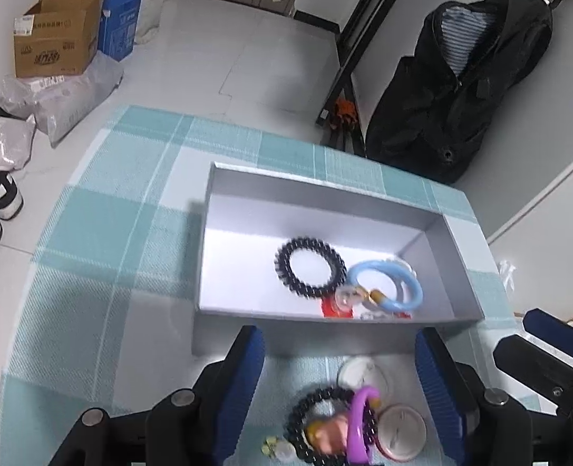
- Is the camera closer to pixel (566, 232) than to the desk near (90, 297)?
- No
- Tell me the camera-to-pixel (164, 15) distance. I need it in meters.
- 1.473 m
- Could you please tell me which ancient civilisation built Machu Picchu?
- The Inca
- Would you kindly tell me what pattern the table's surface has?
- Large checks
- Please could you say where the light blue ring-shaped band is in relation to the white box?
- Inside the white box
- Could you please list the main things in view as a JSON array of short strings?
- ["white open box", "black coiled hair tie", "light blue ring-shaped band", "purple band", "round white discs", "table", "black backpack", "cardboard box", "plastic bags", "black gripper fingers"]
